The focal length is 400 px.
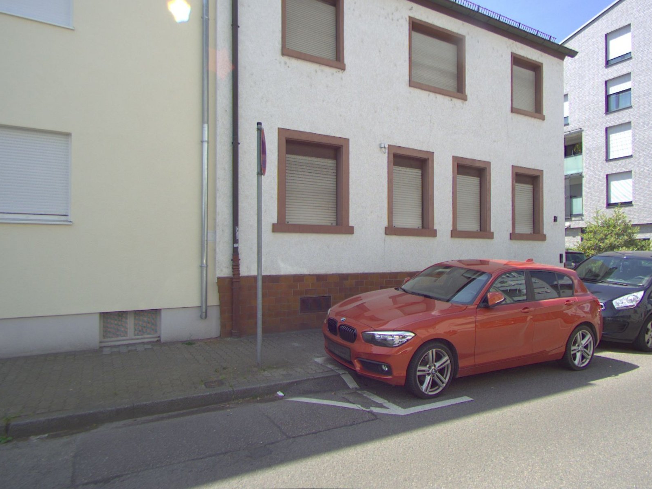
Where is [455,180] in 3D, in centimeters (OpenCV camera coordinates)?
(312, -149, 984)

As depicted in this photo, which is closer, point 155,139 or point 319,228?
point 155,139

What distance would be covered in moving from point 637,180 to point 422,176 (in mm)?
22674

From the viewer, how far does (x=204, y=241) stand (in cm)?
674

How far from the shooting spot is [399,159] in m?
8.90

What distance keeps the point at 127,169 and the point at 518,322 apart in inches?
235

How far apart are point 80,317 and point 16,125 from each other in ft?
8.97

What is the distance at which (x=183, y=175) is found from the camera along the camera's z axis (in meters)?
6.59

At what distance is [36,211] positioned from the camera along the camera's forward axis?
18.6 ft

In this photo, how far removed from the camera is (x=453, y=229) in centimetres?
957

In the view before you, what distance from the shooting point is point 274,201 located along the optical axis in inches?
287

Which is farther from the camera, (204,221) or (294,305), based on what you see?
(294,305)

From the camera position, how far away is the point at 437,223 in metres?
9.26

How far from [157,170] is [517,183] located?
29.9 feet

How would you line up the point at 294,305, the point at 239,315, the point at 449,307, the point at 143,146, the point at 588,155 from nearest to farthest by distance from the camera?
the point at 449,307 < the point at 143,146 < the point at 239,315 < the point at 294,305 < the point at 588,155

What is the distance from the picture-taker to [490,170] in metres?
10.3

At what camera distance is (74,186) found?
5798mm

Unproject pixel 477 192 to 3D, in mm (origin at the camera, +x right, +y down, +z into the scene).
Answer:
(3783, -1236, 10185)

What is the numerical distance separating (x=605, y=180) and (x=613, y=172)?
66cm

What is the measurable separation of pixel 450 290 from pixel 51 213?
6218mm

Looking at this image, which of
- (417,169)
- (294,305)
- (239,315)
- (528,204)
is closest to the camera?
(239,315)

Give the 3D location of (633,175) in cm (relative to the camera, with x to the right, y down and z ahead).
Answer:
(1847, -398, 2483)

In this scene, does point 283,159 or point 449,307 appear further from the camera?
point 283,159
